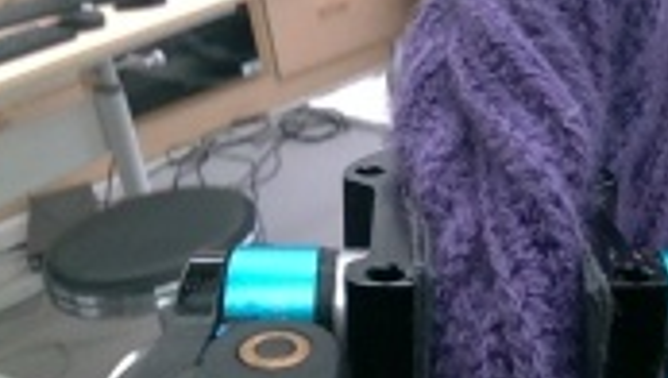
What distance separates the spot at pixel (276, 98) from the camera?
Approx. 310.2 centimetres.
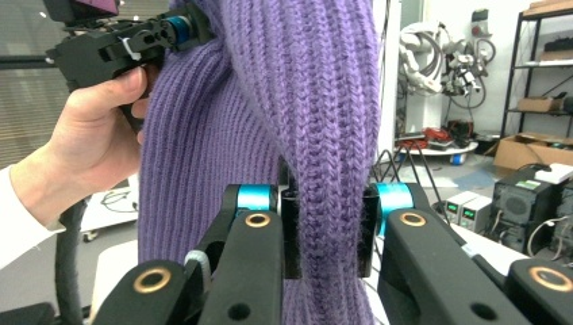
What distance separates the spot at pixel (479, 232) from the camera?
Approx. 157.5 centimetres.
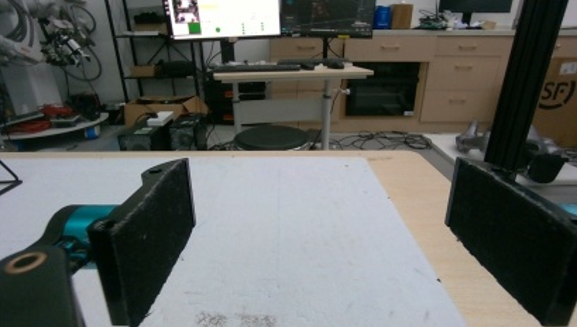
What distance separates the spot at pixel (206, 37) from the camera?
Approx. 166.6 centimetres.
